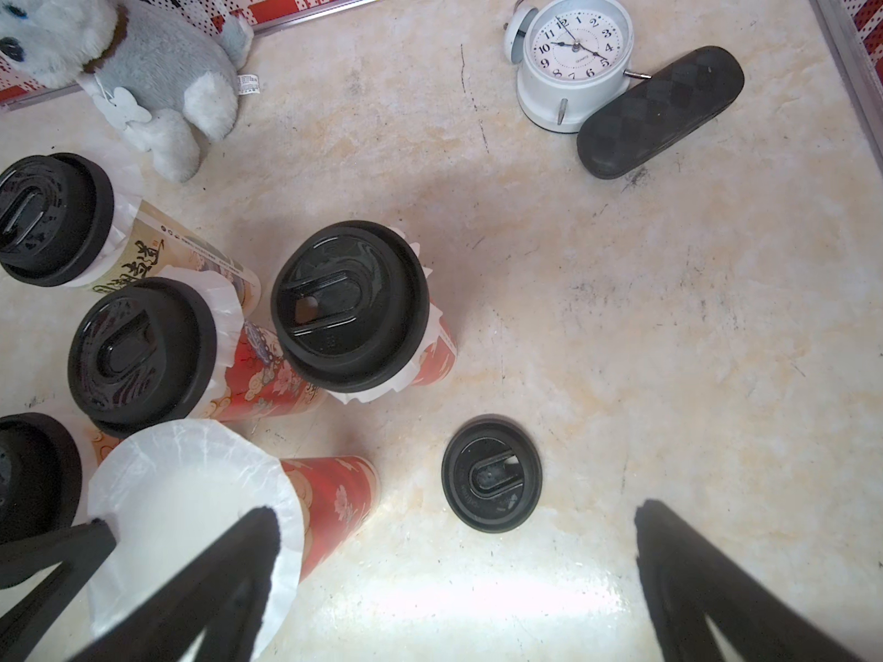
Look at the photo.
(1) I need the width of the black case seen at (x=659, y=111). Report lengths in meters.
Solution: Approx. 0.064 m.
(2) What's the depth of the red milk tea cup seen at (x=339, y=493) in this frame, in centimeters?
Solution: Approx. 26.6 cm.
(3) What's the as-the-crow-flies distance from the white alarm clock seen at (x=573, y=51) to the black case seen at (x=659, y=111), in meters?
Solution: Approx. 0.100 m.
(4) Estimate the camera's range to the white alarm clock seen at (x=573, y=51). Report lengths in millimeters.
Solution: Approx. 365 mm.
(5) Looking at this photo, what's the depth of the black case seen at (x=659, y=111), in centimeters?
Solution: Approx. 34.9 cm.
